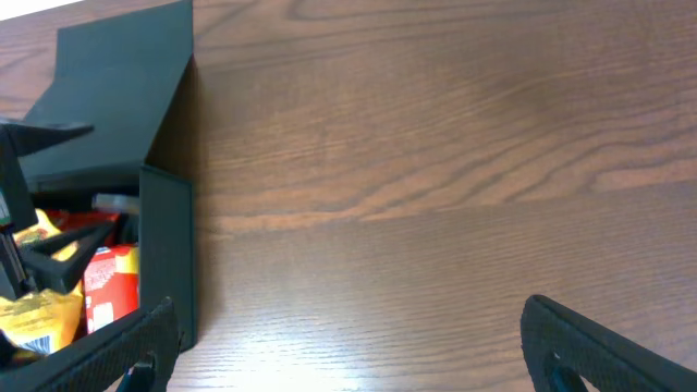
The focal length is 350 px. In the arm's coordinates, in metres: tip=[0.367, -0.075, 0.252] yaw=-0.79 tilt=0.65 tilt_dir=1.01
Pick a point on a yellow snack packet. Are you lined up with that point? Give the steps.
Yellow snack packet: at (39, 319)
Spot straight below the gripper: (391, 282)
Gap right in the picture ≈ -0.325 m
Gap up in the picture ≈ -0.035 m
Picture right, in the arm's axes = (cos(yaw), sin(yaw)) = (cos(-0.79), sin(-0.79)) = (0.704, -0.710)
Picture up, in the arm's axes = (-sin(yaw), cos(yaw)) = (0.710, 0.704)
Move = gap right · picture right + gap up · picture up = -0.325 · (0.704, -0.710) + (-0.035) · (0.710, 0.704) = (-0.254, 0.206) m
New position = tip + move = (0.367, -0.075) + (-0.254, 0.206) = (0.113, 0.131) m
Distance to move = √((-0.254)² + 0.206²) = 0.327 m
Lined up (within 0.02 m)? 0.327 ≥ 0.02, so no
